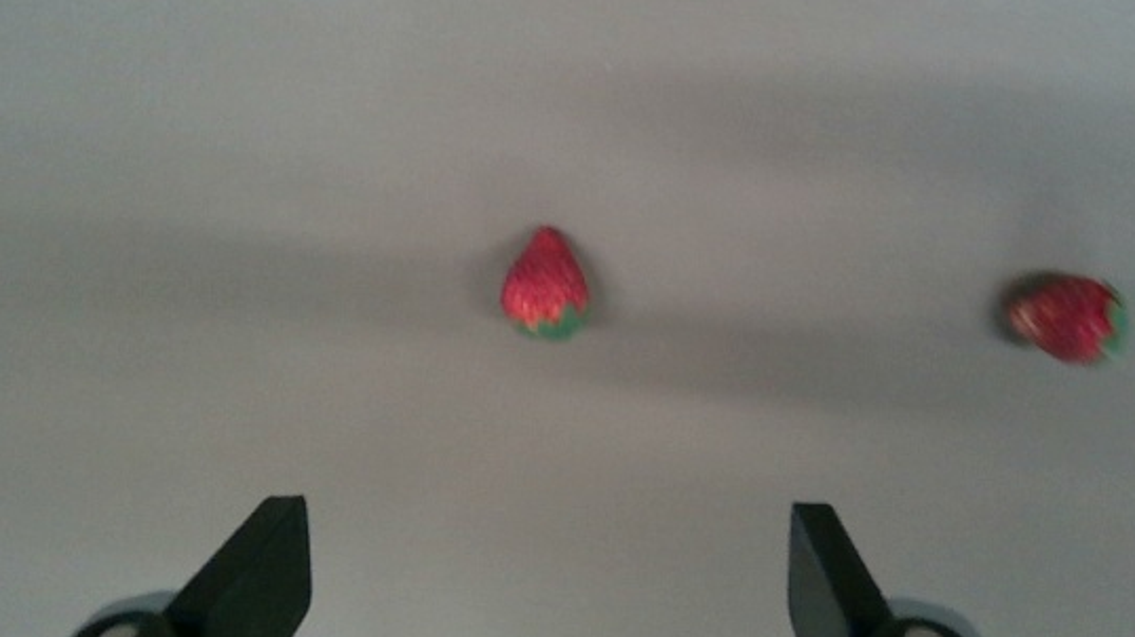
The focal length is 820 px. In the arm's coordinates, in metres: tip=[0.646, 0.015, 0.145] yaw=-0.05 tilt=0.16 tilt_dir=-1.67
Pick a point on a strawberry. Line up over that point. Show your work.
Strawberry: pixel (547, 285)
Spot straight below the gripper: (578, 298)
Gap right in the image ≈ -0.010 m
Gap up in the image ≈ 0.005 m
Image right, in the arm's axes = (cos(yaw), sin(yaw)) = (cos(-0.05), sin(-0.05)) = (0.999, -0.050)
Image up, in the arm's axes = (-sin(yaw), cos(yaw)) = (0.050, 0.999)
Move = gap right × image right + gap up × image up = -0.010 × (0.999, -0.050) + 0.005 × (0.050, 0.999) = (-0.010, 0.005) m
Target = tip + move = (0.646, 0.015) + (-0.010, 0.005) = (0.636, 0.020) m
Length of the move = √((-0.010)² + 0.005²) = 0.011 m
Lined up to begin with (within 0.02 m)? 0.011 < 0.02, so yes
